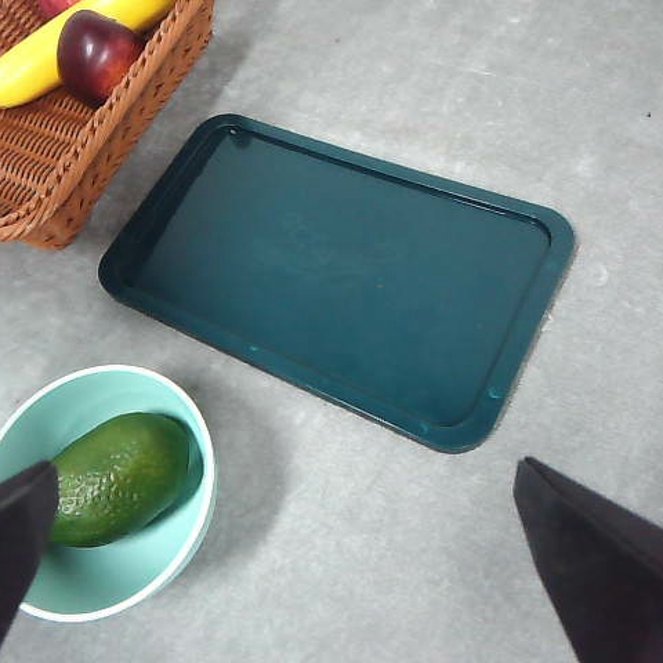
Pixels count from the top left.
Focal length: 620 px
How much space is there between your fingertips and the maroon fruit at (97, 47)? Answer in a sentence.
The gap from the gripper tips to the maroon fruit at (97, 47) is around 15.4in.
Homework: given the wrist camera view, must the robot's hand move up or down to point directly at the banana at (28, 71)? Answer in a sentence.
In the camera picture, the vertical way to aim at the banana at (28, 71) is up.
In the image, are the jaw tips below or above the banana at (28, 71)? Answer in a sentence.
In the image, the jaw tips are below the banana at (28, 71).
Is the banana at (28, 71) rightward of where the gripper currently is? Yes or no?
no
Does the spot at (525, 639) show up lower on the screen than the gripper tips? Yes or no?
Yes.
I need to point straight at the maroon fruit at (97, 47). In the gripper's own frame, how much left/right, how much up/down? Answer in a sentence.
In the gripper's own frame, pointing the fingers straight at the maroon fruit at (97, 47) calls for a shift of 5.0in left and 3.8in up.
